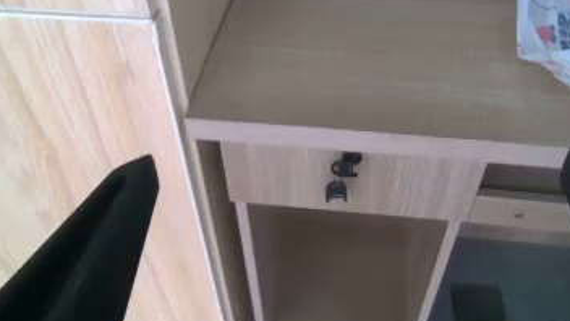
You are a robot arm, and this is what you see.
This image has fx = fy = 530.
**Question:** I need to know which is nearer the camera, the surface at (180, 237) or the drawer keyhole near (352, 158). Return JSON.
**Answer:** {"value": "drawer keyhole near (352, 158)"}

